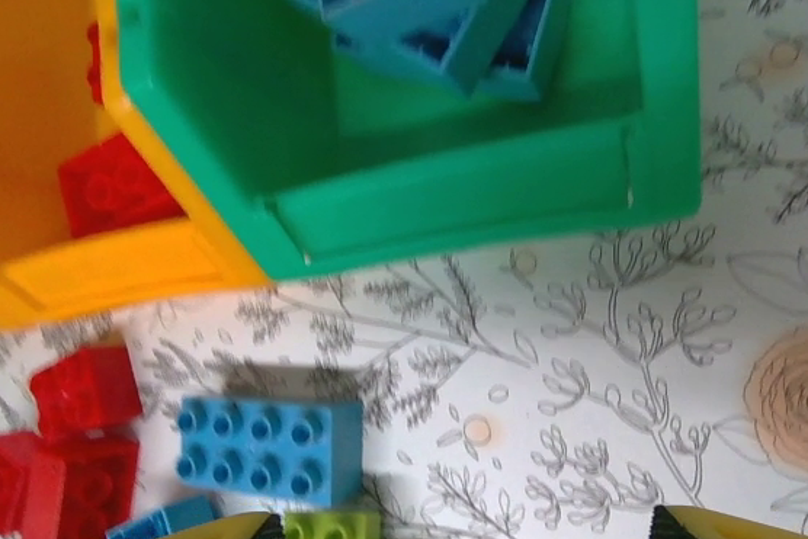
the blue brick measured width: 3.0 cm
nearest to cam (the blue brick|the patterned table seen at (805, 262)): the patterned table
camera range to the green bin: 14.1 cm
